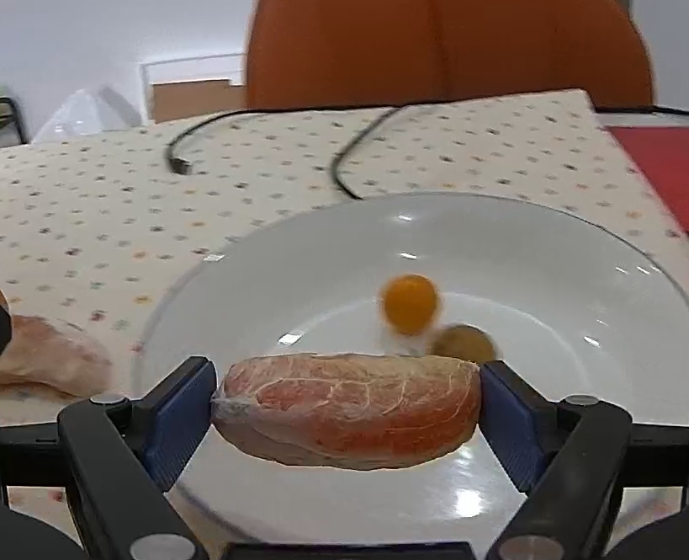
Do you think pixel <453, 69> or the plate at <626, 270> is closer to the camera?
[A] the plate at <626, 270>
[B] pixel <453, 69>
A
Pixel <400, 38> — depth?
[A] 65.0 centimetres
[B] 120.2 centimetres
A
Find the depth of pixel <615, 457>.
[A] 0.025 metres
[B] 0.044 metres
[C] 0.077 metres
C
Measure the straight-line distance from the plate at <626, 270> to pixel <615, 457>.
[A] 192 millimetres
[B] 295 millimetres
A
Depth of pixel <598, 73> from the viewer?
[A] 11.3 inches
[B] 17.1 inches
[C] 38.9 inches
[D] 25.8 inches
D
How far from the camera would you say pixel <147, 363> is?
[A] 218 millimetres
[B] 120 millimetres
A
